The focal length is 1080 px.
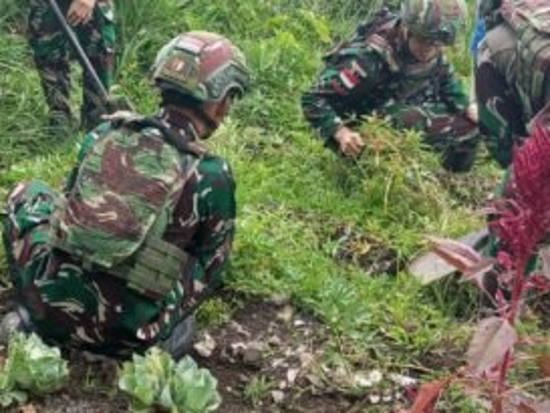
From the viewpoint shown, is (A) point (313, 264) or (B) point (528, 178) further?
(A) point (313, 264)

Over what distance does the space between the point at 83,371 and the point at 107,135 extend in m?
0.76

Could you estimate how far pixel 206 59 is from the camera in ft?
10.1

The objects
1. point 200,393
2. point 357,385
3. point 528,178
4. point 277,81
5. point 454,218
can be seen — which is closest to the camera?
point 528,178

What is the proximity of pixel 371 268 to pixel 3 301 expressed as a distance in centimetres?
142

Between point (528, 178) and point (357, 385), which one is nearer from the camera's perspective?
point (528, 178)

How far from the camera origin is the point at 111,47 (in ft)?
17.5

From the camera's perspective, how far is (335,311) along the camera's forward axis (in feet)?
12.5

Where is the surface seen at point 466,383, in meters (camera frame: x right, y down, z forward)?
(0.42, 0.40, 2.48)

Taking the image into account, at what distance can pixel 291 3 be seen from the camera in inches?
274

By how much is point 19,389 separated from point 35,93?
2.56 metres

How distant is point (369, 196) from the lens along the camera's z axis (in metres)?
4.59

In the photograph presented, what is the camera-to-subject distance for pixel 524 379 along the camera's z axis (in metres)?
3.42

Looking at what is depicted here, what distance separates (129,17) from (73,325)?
3.14m

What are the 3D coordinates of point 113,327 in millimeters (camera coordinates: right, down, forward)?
(-479, 360, 3195)

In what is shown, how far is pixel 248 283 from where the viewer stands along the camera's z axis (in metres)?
3.89

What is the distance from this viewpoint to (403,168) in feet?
14.8

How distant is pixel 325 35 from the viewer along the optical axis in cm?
654

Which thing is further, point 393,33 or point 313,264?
point 393,33

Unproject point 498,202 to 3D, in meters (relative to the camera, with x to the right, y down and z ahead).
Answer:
(0.48, -0.01, 2.46)

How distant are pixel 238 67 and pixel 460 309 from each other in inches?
55.7

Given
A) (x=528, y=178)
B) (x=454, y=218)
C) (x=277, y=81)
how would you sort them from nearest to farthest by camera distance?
1. (x=528, y=178)
2. (x=454, y=218)
3. (x=277, y=81)

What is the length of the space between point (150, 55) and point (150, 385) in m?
3.33
